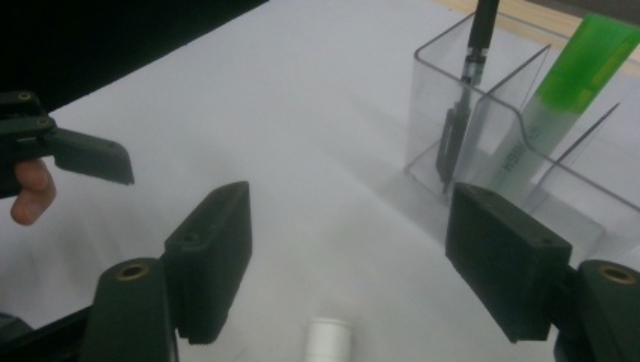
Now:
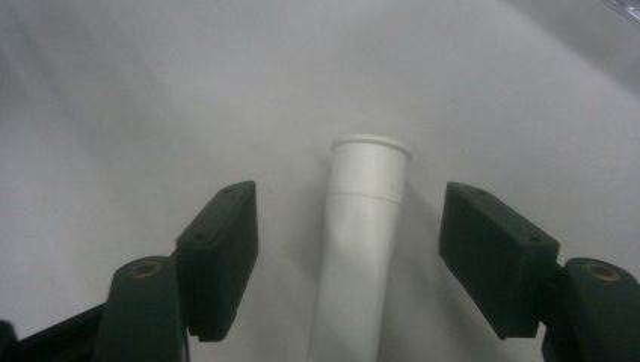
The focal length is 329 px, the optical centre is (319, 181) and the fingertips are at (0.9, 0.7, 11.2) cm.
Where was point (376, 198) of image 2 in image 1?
[331, 358]
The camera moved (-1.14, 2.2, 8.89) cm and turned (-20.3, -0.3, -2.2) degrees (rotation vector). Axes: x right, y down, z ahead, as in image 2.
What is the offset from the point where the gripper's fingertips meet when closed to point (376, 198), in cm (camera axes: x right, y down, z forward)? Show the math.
Match in image 1: (331, 358)
Lens distortion: small
Corrected for the turn = (331, 358) rotated by (20.3, 0.3, 2.2) degrees = (327, 227)
Disparity in x = 327 - 376 = -49 px
Pixels from centre = 327 - 319 = 8 px
Depth = (focal length * move right - pixels from centre * move ahead) / disparity = (329 * (-1.14) - 8 * 8.89) / (-49) = (-375.06 - 71.12) / (-49) = -446.18 / (-49) = 9.1 cm
Right of the camera = (x - centre x) * depth / focal length = (376 - 319) * 9.1 / 329 = 1.6 cm
Down from the camera = (y - centre y) * depth / focal length = (198 - 181) * 9.1 / 329 = 0.5 cm
Offset = (right, down, depth) - fingertips = (1.6, 0.5, 9.1) - (0.9, 0.7, 11.2) = (0.7, -0.2, -2.1) cm
Between the fingers? yes
